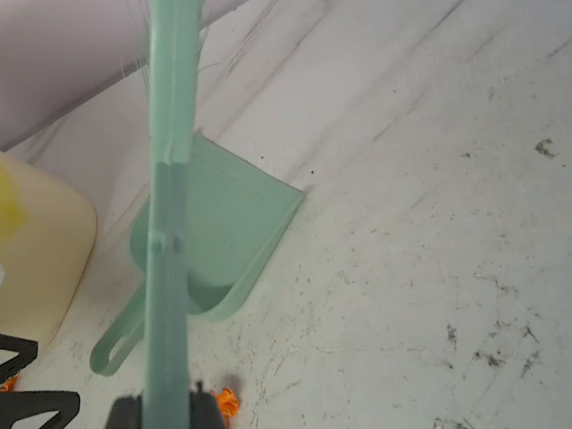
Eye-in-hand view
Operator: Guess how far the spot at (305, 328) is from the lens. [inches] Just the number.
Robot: 13.6
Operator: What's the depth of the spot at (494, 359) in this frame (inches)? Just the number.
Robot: 11.3
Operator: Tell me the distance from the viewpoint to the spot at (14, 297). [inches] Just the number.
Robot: 17.1
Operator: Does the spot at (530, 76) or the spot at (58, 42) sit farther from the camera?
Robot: spot at (58, 42)
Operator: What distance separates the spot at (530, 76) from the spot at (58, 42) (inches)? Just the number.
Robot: 19.4
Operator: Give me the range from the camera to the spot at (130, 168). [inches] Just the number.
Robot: 19.9
